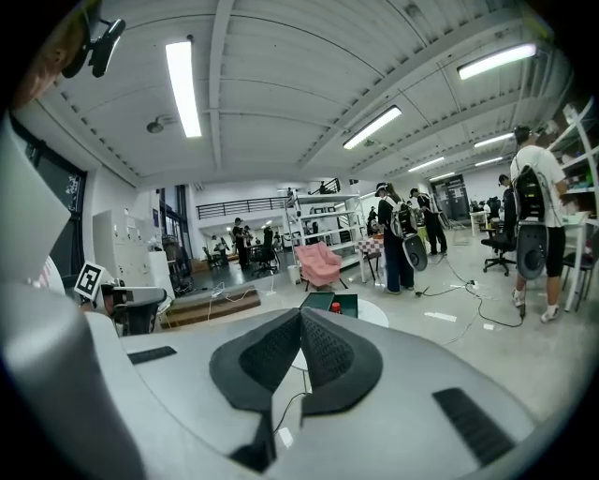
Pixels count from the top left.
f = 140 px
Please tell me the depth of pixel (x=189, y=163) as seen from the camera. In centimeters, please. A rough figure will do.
Depth: 230 cm.
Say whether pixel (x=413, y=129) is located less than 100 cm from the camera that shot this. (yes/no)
No
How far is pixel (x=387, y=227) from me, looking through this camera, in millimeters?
Close to 1723 mm.
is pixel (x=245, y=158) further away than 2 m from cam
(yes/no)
Yes
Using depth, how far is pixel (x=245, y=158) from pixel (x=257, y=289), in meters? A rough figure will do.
Approximately 2.93 m.
